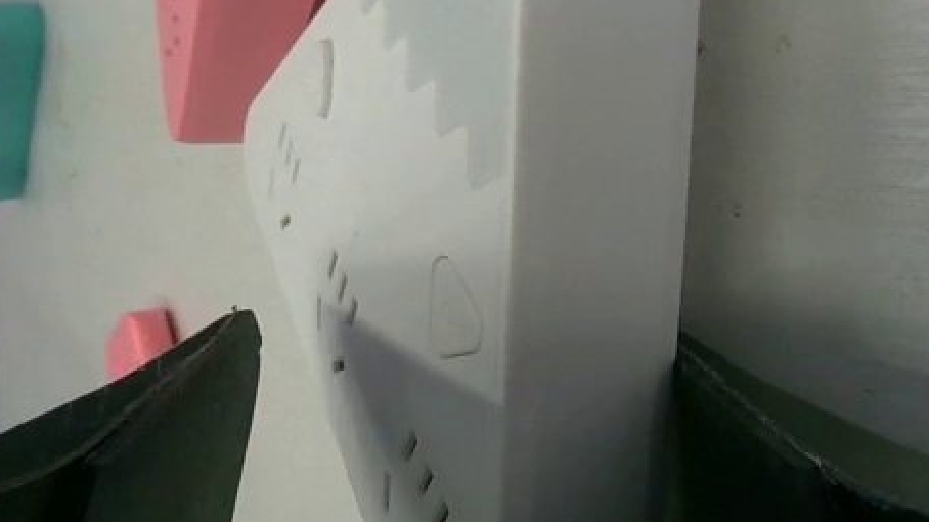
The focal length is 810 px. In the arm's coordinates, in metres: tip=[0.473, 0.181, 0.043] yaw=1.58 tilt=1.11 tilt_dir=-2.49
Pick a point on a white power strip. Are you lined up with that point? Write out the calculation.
White power strip: at (494, 39)
Spot straight below the gripper: (440, 332)
Error right in the picture ≈ 0.041 m
Error up in the picture ≈ 0.046 m
Picture right, in the arm's axes = (cos(yaw), sin(yaw)) = (cos(1.58), sin(1.58)) = (-0.009, 1.000)
Picture up, in the arm's axes = (-sin(yaw), cos(yaw)) = (-1.000, -0.009)
Move = error right × picture right + error up × picture up = 0.041 × (-0.009, 1.000) + 0.046 × (-1.000, -0.009) = (-0.046, 0.041) m
Goal = tip + move = (0.473, 0.181) + (-0.046, 0.041) = (0.427, 0.222) m
Distance to move = √((-0.046)² + 0.041²) = 0.062 m
Lined up (within 0.02 m)? 0.062 ≥ 0.02, so no
